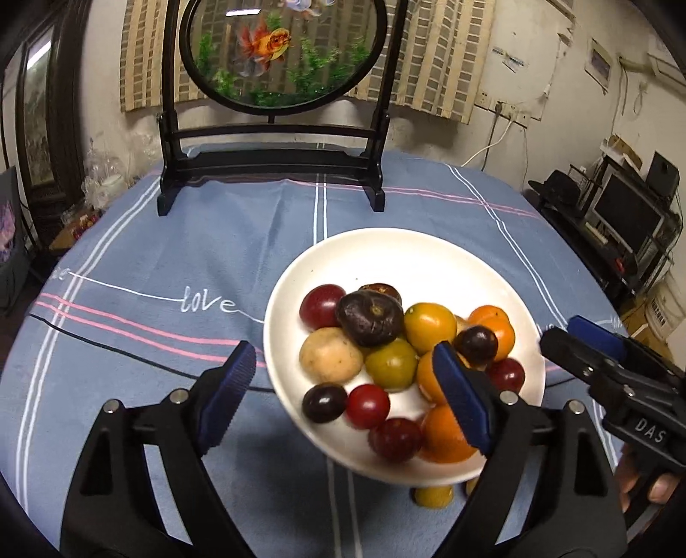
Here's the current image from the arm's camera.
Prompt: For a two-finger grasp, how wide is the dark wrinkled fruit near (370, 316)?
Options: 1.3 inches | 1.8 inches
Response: 1.8 inches

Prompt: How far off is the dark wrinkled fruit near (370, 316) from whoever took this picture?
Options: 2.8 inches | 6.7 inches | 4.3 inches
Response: 6.7 inches

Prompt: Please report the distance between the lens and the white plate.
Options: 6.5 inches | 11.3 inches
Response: 11.3 inches

